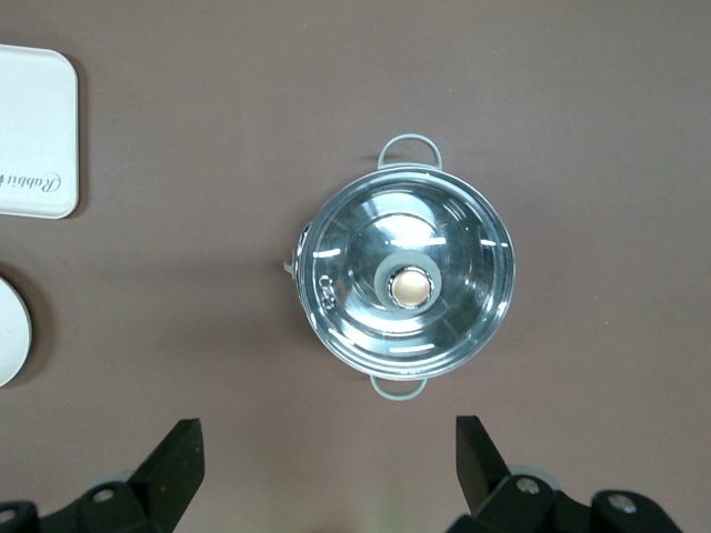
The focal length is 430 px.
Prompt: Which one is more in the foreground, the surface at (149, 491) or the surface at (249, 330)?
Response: The surface at (149, 491) is nearer.

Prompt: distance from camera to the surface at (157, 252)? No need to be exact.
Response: Close to 24 inches.

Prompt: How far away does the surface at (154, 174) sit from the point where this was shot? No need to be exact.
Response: I'd estimate 23 inches.

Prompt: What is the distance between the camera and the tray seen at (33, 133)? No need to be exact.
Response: Around 23 inches.

